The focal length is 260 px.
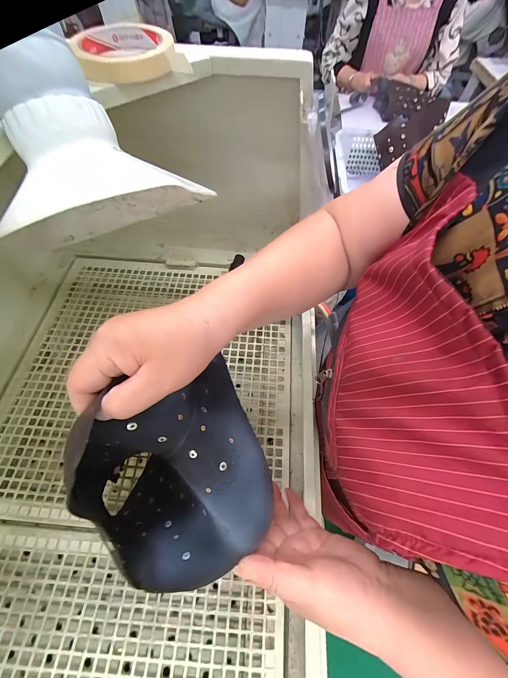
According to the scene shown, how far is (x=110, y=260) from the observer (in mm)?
536

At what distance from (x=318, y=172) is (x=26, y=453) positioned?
55.6 cm

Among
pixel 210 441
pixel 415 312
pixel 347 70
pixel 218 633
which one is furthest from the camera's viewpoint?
pixel 347 70

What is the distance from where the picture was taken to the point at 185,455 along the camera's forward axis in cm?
22.6

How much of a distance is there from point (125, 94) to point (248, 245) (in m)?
0.318

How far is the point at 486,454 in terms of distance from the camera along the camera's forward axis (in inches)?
5.50

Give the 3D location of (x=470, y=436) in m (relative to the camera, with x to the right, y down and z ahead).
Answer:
(0.121, 0.054, 0.148)

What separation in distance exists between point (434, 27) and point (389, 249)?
4.263 ft

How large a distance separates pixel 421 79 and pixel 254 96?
1.175 m

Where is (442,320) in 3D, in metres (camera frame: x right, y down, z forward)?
(0.117, -0.011, 0.164)

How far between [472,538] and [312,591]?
12.2 centimetres

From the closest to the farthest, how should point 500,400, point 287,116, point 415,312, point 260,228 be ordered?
point 500,400 → point 415,312 → point 287,116 → point 260,228

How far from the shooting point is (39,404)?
402mm

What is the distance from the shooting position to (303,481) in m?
0.332

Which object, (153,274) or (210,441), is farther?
(153,274)

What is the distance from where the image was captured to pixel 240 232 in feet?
1.695

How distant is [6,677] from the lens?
0.886 feet

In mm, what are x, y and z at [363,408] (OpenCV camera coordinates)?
(89, 57, 214)

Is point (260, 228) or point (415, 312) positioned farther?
point (260, 228)

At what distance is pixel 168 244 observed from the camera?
555mm

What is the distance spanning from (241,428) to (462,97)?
1891 mm

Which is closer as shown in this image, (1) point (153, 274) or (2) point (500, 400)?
(2) point (500, 400)

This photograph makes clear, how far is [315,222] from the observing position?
0.266 meters
